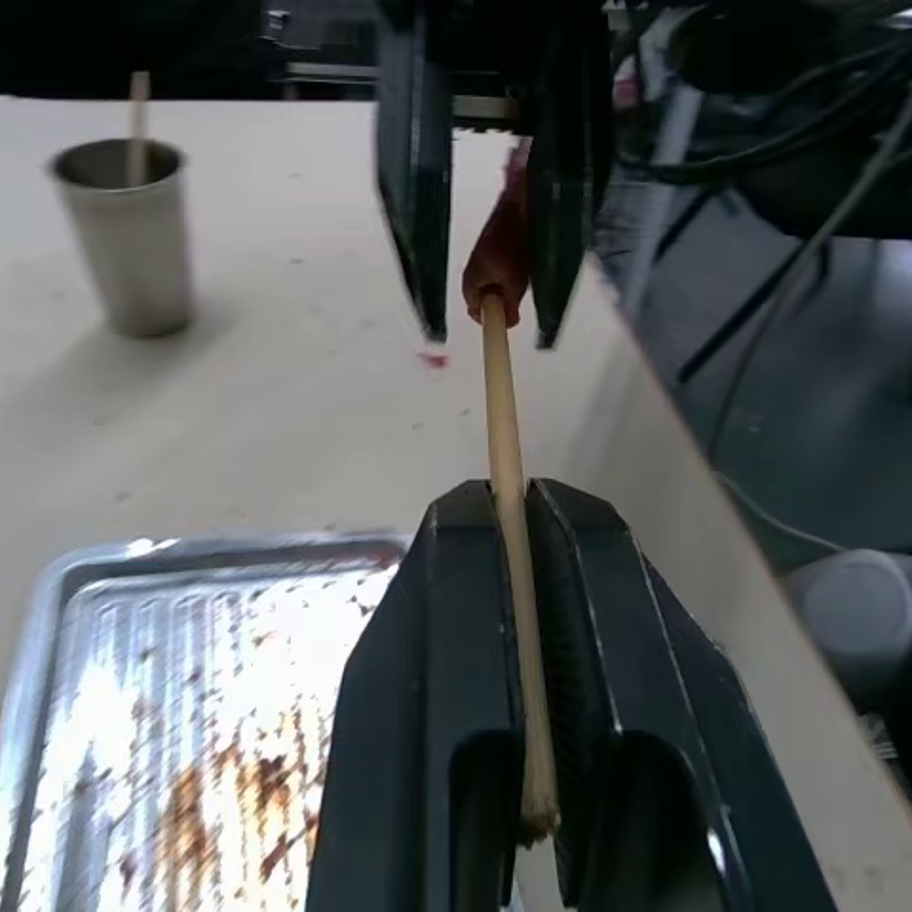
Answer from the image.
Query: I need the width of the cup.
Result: The cup measures 5.0 centimeters across.
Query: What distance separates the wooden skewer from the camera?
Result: The camera sees the wooden skewer at a depth of 10.1 centimeters.
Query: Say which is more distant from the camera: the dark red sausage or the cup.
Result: Between the dark red sausage and the cup, the more distant from the lens is the cup.
